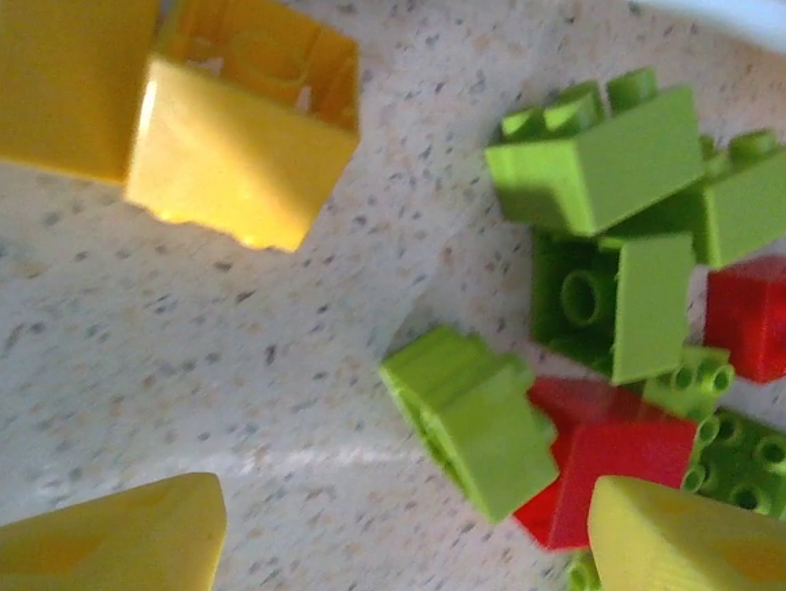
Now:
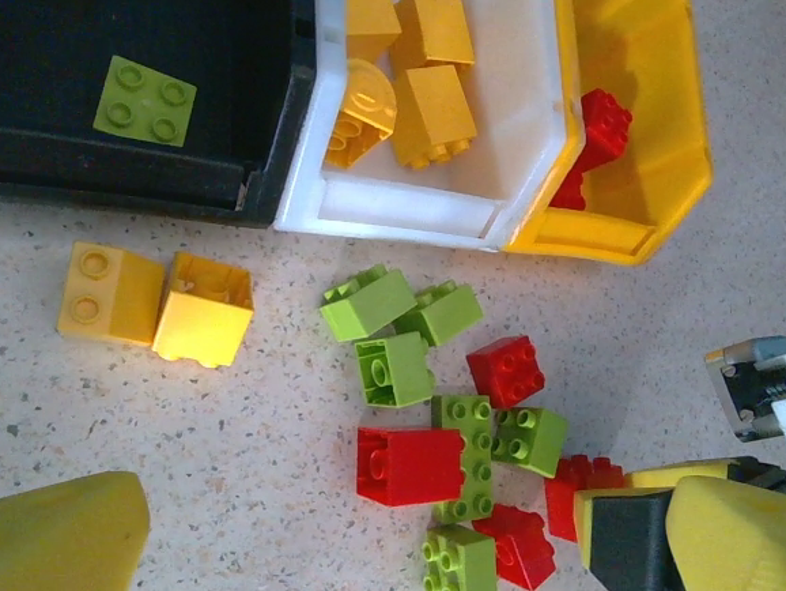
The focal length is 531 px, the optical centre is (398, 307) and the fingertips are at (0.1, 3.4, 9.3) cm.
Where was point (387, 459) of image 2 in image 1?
[564, 457]
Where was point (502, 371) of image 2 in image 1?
[785, 319]
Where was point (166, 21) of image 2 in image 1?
out of view
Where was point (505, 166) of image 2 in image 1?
out of view
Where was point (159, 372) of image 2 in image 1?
[153, 241]
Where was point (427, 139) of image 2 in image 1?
out of view
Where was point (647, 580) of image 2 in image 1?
out of view
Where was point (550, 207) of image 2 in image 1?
out of view
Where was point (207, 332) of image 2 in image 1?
[252, 174]
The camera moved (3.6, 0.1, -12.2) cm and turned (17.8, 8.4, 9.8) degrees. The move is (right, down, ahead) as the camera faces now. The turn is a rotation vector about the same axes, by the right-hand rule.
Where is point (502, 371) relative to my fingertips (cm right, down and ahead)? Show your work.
Match in image 1: (785, 319)
Lens distortion: small
With the camera's turn undone = (785, 319) rotated by (-17.8, -8.4, -9.8) degrees = (698, 423)
Parallax in x = 698 - 502 = 196 px
Pixels from centre = 698 - 398 = 300 px
Depth = (focal length * move right - pixels from centre * move ahead) / parallax = (531 * 3.6 - 300 * (-12.2)) / 196 = (1911.6 - (-3660)) / 196 = 5571.6 / 196 = 28.4 cm
Right of the camera = (x - centre x) * depth / focal length = (502 - 398) * 28.4 / 531 = 5.6 cm
Down from the camera = (y - centre y) * depth / focal length = (371 - 307) * 28.4 / 531 = 3.4 cm
From the fingertips = (right, down, depth) - fingertips = (5.6, 3.4, 28.4) - (0.1, 3.4, 9.3) = (5.5, 0.0, 19.1) cm
Between the fingers? no
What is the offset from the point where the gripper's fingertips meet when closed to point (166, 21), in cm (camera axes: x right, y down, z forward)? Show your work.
Match in image 1: out of view, so can't triangulate
Estimated depth: about 23.2 cm
Right of the camera: about -10.3 cm
Down from the camera: about -12.6 cm
From the fingertips = (right, down, depth) - fingertips = (-10.3, -12.6, 23.2) - (0.1, 3.4, 9.3) = (-10.4, -16.0, 13.9) cm
Between the fingers? no
